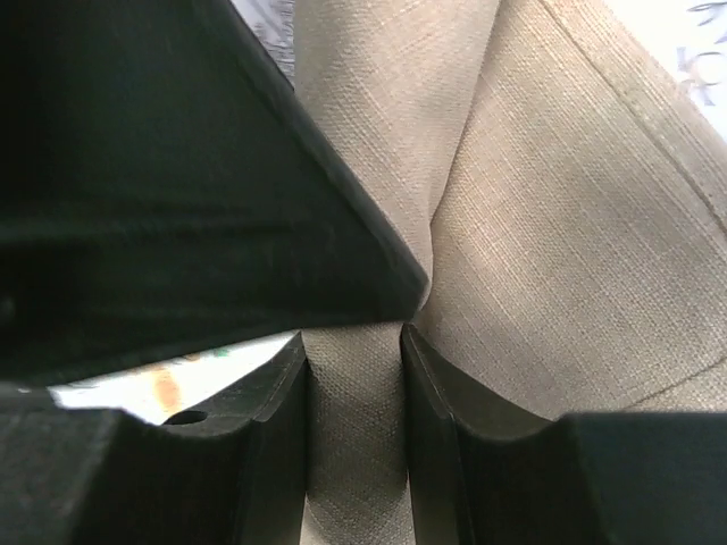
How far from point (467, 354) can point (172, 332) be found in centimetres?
9.2

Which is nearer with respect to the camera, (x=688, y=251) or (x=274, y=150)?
(x=274, y=150)

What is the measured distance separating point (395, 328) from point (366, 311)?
0.124 feet

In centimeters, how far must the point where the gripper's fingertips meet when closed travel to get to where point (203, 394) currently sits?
11.5

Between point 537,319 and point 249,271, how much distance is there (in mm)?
87

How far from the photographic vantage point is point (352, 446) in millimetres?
121

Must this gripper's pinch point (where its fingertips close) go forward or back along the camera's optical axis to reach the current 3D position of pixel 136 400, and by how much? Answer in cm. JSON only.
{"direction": "forward", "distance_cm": 11.1}

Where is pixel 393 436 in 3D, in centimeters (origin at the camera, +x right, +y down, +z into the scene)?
(0.8, 4.4, 12.3)

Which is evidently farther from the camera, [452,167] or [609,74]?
[452,167]

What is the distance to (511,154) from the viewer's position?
0.128m

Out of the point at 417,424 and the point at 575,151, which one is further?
the point at 575,151

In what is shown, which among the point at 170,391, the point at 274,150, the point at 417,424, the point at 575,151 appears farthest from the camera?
the point at 170,391

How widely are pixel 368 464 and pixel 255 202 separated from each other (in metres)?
0.082

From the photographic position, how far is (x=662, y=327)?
0.365 feet

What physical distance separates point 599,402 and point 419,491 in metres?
0.060

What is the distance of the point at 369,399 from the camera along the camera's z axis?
12.0 centimetres

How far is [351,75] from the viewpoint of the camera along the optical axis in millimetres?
105

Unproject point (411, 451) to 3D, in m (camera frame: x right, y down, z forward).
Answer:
(0.012, 0.042, 0.108)

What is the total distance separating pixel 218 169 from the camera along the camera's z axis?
69 mm

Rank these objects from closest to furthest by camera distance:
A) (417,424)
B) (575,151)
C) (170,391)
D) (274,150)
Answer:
(274,150)
(417,424)
(575,151)
(170,391)

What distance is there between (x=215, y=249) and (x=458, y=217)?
8.4 centimetres

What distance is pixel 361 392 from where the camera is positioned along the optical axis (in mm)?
119

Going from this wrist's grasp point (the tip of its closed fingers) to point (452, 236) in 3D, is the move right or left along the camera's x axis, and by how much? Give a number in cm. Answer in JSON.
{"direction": "right", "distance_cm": 2.9}

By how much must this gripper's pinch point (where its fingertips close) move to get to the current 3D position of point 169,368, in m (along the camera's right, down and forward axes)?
(-0.103, 0.029, 0.088)

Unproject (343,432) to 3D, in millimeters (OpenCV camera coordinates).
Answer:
(-5, 42, 120)

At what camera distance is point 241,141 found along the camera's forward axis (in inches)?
2.66

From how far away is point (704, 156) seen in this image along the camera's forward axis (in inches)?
4.10
